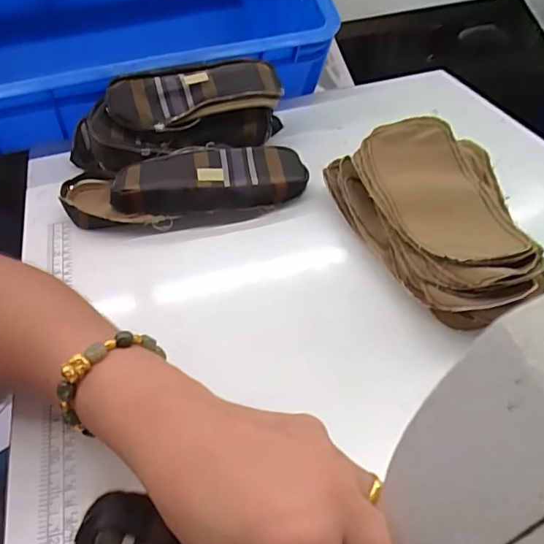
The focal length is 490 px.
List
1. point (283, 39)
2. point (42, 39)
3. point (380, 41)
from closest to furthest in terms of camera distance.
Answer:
point (283, 39) → point (42, 39) → point (380, 41)

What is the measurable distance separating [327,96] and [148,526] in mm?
545

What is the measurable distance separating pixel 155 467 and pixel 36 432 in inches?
5.46

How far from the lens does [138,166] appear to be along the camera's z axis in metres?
0.478

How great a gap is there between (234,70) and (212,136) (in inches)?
2.97

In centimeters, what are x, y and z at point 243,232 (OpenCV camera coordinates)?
(-3.0, -3.5, 45.5)

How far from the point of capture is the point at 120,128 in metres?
0.487

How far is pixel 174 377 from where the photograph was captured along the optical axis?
0.245 meters

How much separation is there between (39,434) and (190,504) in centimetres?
15.6

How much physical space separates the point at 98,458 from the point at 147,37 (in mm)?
763

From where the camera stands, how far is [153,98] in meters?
0.491

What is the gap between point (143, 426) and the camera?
0.720ft

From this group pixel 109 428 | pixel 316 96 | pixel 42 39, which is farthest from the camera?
pixel 42 39

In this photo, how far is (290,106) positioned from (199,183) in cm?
23.6

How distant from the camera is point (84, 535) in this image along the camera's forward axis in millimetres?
226

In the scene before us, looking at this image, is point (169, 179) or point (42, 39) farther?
point (42, 39)

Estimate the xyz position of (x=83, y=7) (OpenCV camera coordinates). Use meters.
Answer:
(-0.302, -0.414, 0.770)

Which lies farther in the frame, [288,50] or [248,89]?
[288,50]

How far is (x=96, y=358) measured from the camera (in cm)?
24.5

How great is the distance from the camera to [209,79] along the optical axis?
1.671 feet

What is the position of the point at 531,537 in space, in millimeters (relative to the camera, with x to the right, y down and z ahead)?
(40, 42, 81)

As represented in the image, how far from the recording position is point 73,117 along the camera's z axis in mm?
568

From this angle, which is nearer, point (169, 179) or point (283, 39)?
point (169, 179)
